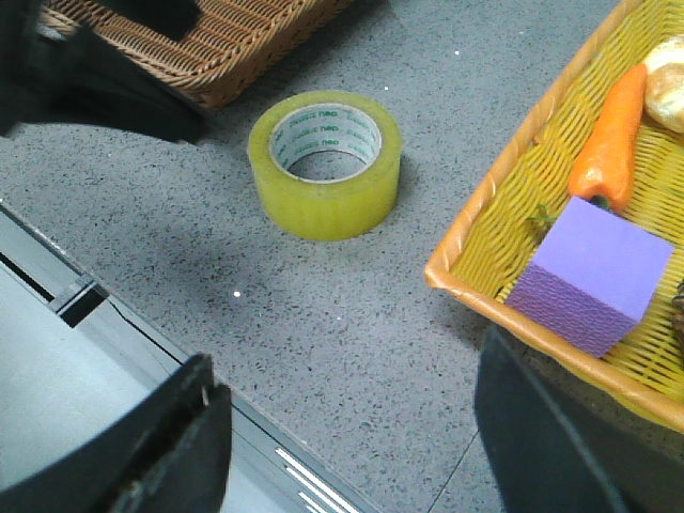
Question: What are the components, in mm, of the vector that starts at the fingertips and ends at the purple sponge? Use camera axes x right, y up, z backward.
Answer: (127, 11, -159)

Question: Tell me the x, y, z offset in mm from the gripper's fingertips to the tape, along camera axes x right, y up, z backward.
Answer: (-22, 128, -297)

